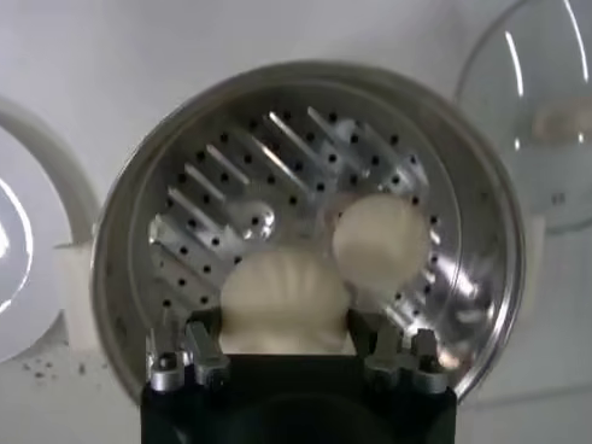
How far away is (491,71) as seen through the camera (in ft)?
1.577

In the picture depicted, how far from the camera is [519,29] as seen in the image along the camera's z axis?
476 mm

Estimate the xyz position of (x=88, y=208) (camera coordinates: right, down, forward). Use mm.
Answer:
(-240, -16, 444)

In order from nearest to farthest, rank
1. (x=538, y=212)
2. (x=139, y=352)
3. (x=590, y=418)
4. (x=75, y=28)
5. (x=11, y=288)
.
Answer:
(x=139, y=352), (x=75, y=28), (x=11, y=288), (x=538, y=212), (x=590, y=418)

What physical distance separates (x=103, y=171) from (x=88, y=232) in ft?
0.242

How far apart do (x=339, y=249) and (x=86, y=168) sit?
306 mm

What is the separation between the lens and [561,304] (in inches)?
22.14

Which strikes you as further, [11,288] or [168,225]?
[11,288]

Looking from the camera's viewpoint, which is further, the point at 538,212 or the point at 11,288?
the point at 538,212

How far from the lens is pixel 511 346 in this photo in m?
0.566

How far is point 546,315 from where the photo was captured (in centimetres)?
56.3

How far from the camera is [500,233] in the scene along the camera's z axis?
0.979ft

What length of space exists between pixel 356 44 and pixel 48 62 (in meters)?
0.335

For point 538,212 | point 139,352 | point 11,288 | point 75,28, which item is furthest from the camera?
point 538,212

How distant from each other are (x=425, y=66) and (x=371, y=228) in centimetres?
26.1

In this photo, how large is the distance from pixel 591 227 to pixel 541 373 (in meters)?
0.213

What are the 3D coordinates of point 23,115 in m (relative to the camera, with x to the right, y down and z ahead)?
(-0.297, -0.116, 0.413)

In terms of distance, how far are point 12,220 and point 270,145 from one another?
327 mm

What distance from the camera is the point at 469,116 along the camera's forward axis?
1.601 ft

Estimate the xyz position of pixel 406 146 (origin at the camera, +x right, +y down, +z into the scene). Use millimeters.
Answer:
(89, -61, 330)

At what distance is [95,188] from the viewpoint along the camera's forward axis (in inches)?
17.34

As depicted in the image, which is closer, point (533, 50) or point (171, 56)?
point (171, 56)

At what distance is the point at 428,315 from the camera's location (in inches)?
14.21
